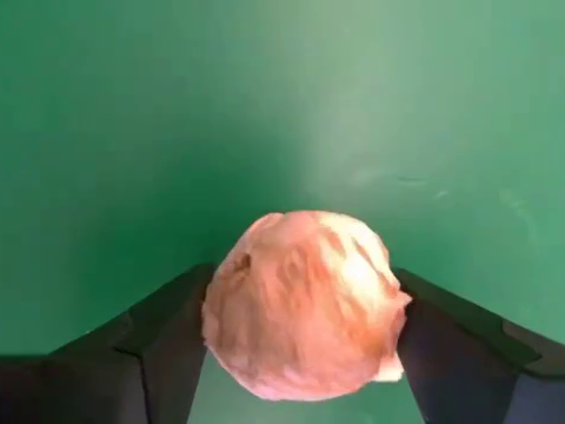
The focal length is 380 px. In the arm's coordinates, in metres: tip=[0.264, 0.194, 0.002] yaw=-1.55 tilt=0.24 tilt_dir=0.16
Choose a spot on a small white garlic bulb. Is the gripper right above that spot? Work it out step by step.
Small white garlic bulb: at (306, 299)
Where the gripper would land: (303, 278)
Offset right in the picture ≈ -0.001 m
Offset up in the picture ≈ 0.004 m
Picture right, in the arm's axes = (cos(yaw), sin(yaw)) = (cos(-1.55), sin(-1.55)) = (0.021, -1.000)
Picture up, in the arm's axes = (-sin(yaw), cos(yaw)) = (1.000, 0.021)
Move = offset right * picture right + offset up * picture up = -0.001 * (0.021, -1.000) + 0.004 * (1.000, 0.021) = (0.004, 0.001) m
New position = tip + move = (0.264, 0.194) + (0.004, 0.001) = (0.268, 0.195) m
Distance to move = sqrt(0.004^2 + 0.001^2) = 0.004 m
Lined up (within 0.02 m)? 0.004 < 0.02, so yes
